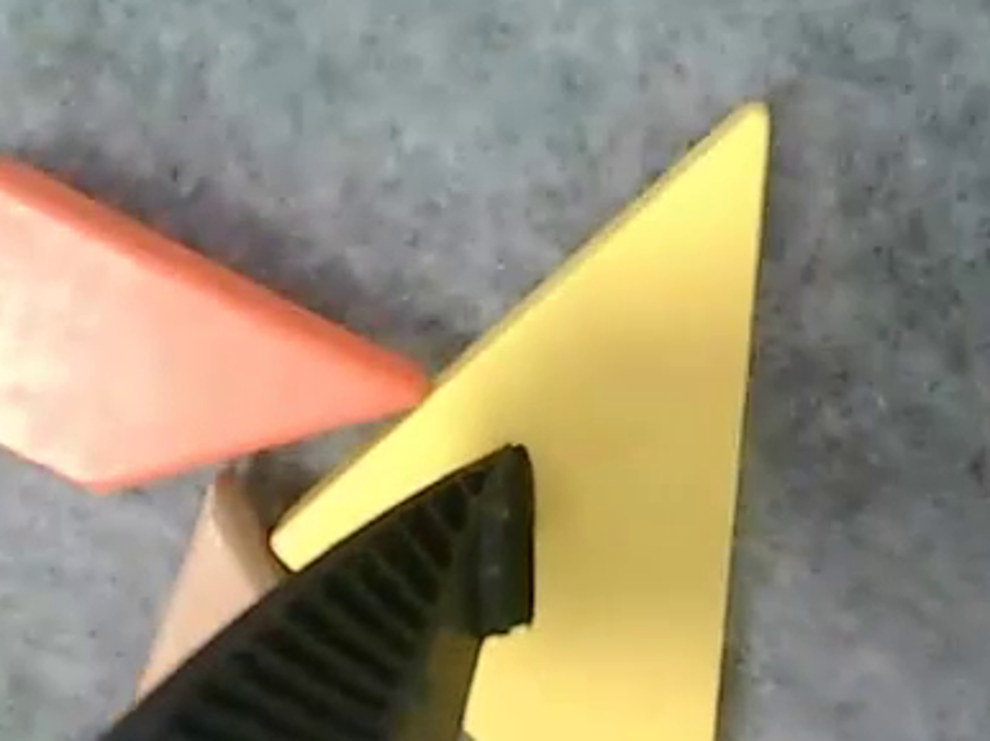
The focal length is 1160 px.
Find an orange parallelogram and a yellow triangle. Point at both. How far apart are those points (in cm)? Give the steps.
Orange parallelogram: pixel (62, 349), depth ≈ 12.0 cm
Yellow triangle: pixel (601, 480), depth ≈ 12.8 cm
Offset in the image plane ≈ 5.7 cm
Depth offset = 12.8 − 12.0 = 0.8 cm
Total distance = √(offset in the image plane² + depth offset²) = √(5.7² + 0.8²) = 5.8 cm
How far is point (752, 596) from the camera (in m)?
0.138
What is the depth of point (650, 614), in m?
0.132
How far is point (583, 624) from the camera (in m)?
0.132
